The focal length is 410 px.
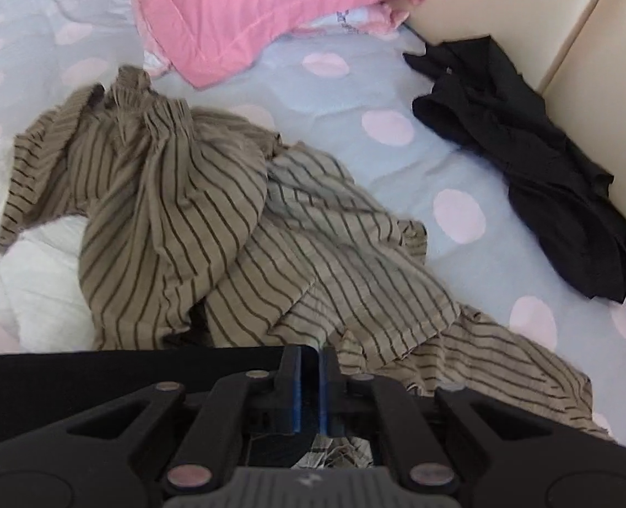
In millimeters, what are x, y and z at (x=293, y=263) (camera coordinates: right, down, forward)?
(-14, 7, 286)

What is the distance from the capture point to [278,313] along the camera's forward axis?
0.257 m

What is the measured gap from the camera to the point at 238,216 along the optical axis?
0.281m

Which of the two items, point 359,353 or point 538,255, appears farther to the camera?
point 538,255

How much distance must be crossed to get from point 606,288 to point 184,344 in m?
0.463

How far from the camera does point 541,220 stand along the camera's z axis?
17.53 inches

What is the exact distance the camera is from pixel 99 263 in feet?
0.840

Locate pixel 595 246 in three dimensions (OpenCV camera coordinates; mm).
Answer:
(340, -10, 413)

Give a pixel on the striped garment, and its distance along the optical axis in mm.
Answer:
(209, 240), 269 mm

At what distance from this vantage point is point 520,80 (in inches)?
19.62

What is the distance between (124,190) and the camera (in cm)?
28.5

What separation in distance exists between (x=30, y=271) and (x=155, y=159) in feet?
0.427

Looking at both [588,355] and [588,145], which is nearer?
[588,355]

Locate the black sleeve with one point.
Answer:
(44, 383)

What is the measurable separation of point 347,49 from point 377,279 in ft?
1.495

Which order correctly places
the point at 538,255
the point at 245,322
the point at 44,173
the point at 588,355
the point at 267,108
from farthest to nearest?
1. the point at 267,108
2. the point at 538,255
3. the point at 588,355
4. the point at 44,173
5. the point at 245,322

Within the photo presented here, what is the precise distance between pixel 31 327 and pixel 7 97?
0.433m

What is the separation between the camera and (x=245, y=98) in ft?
1.669

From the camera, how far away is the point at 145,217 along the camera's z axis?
10.91 inches
